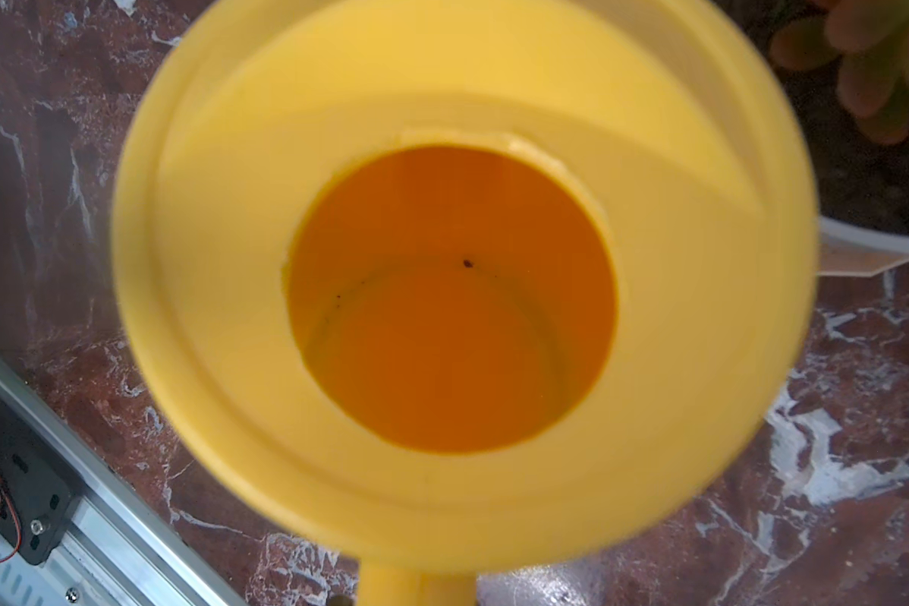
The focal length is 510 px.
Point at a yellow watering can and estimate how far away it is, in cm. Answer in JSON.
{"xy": [469, 93], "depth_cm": 7.0}
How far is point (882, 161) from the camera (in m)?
0.13
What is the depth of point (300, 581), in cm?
29.9
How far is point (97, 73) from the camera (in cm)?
30.7
